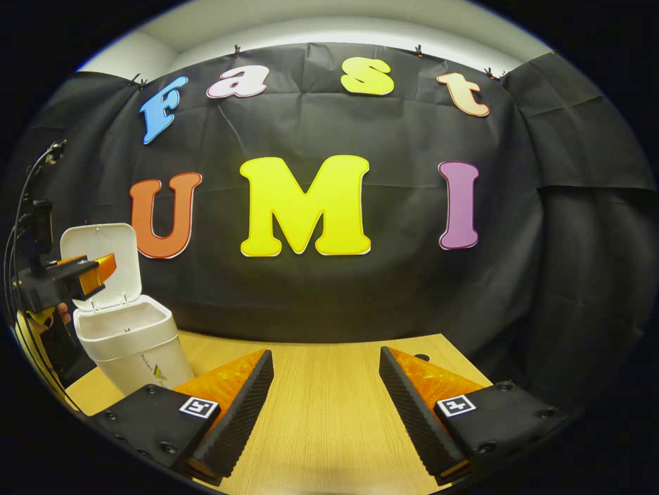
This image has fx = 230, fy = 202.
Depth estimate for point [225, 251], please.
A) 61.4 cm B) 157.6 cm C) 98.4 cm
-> A
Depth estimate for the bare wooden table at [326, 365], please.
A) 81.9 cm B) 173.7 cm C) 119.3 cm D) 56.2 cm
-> D
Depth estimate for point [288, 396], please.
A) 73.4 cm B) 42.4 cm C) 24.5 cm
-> B
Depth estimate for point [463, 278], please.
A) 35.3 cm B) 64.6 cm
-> B
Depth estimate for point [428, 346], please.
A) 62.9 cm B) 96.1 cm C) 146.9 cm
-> A
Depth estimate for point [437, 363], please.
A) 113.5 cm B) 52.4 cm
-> B
